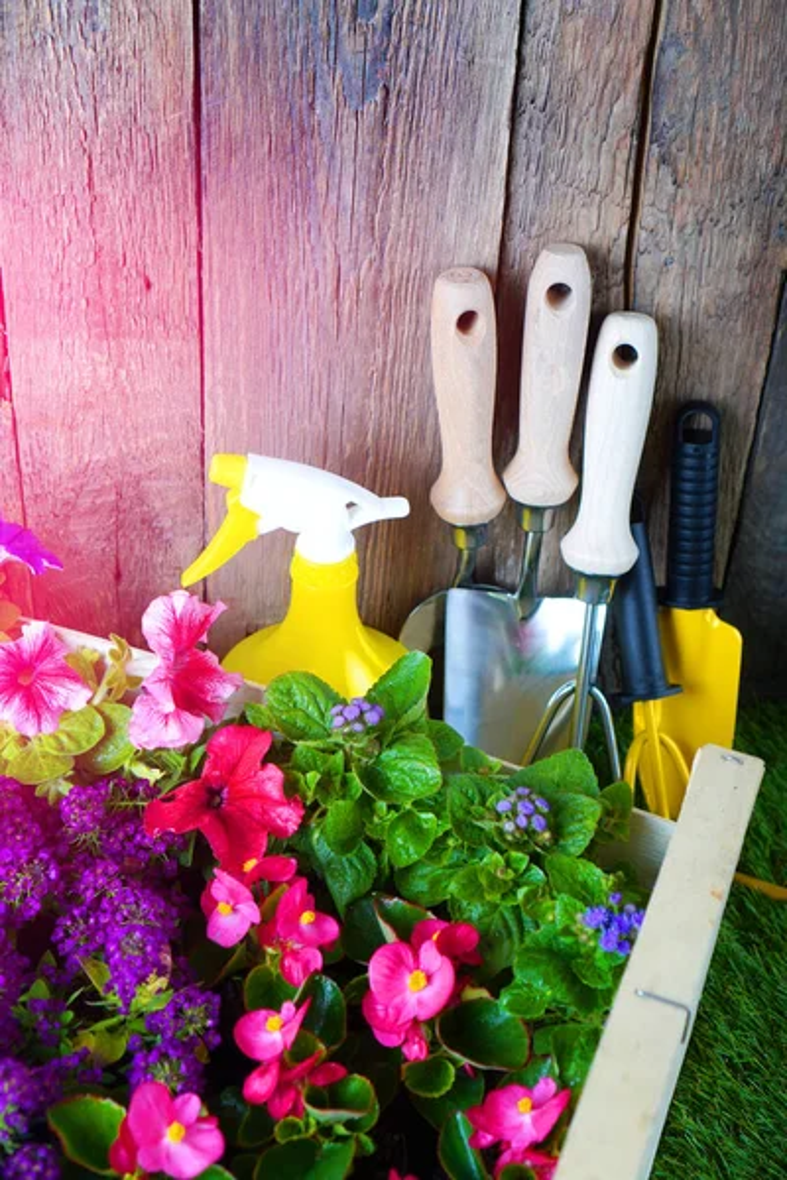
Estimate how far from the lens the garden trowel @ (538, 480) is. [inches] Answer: 40.1 inches.
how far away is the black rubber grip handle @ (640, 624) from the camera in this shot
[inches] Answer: 42.0 inches.
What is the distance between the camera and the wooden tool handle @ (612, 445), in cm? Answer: 99.1 centimetres.
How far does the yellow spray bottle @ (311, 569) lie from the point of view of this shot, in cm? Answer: 96.1 centimetres.
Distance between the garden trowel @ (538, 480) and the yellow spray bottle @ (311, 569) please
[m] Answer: 0.135 metres.
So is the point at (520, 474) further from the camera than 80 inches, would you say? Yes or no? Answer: No.
